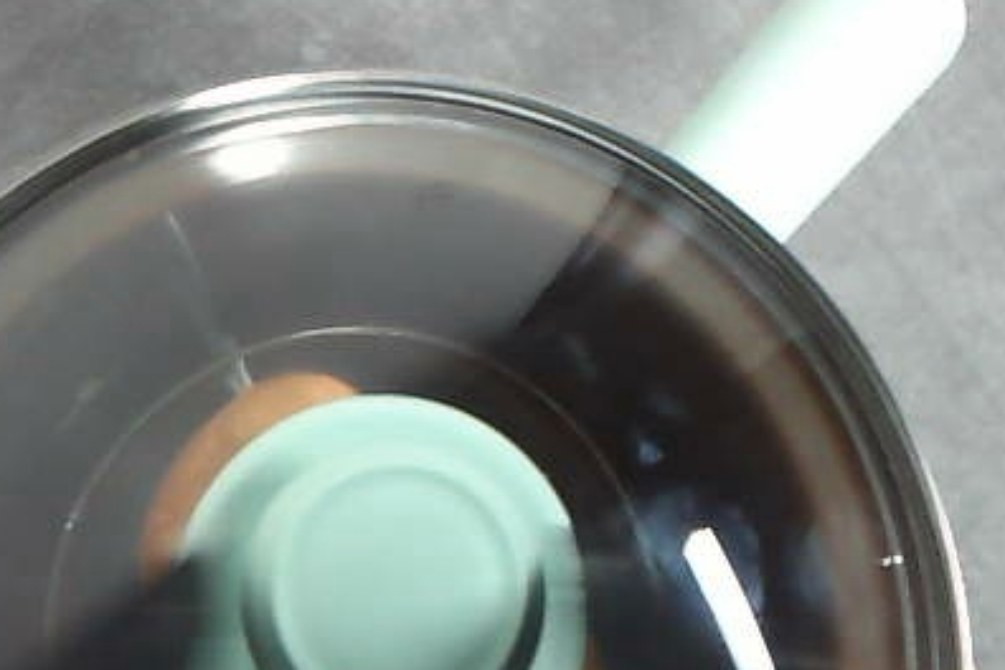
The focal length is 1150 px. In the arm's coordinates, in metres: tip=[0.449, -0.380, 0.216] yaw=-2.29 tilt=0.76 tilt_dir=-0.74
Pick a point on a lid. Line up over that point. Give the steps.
Lid: at (470, 252)
Where the gripper would land: (401, 569)
Error right in the picture ≈ 0.012 m
Error up in the picture ≈ 0.054 m
Picture right, in the arm's axes = (cos(yaw), sin(yaw)) = (cos(-2.29), sin(-2.29)) = (-0.659, -0.752)
Picture up, in the arm's axes = (-sin(yaw), cos(yaw)) = (0.752, -0.659)
Move = error right × picture right + error up × picture up = 0.012 × (-0.659, -0.752) + 0.054 × (0.752, -0.659) = (0.033, -0.045) m
New position = tip + move = (0.449, -0.380) + (0.033, -0.045) = (0.482, -0.425) m
Length of the move = √(0.033² + (-0.045)²) = 0.056 m
Already lined up (within 0.02 m)? 0.056 ≥ 0.02, so no
